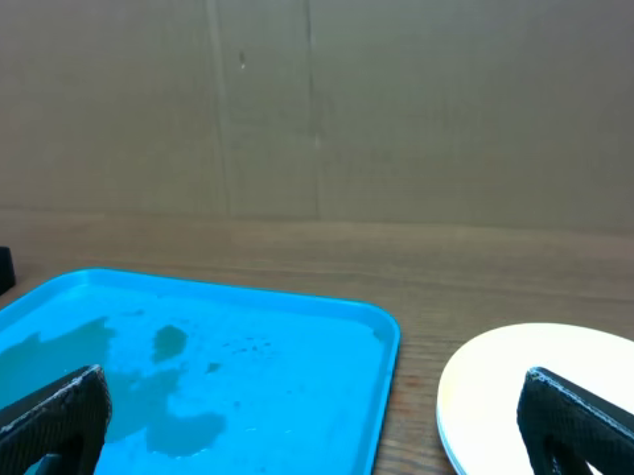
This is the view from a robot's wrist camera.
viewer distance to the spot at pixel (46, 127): 72.5cm
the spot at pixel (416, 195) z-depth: 61.2cm
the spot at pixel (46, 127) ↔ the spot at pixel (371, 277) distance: 62.2cm
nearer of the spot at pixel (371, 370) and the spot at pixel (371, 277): The spot at pixel (371, 370)
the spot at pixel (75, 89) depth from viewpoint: 68.2cm
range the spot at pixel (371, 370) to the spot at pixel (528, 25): 43.6cm
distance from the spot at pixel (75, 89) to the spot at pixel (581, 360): 76.6cm
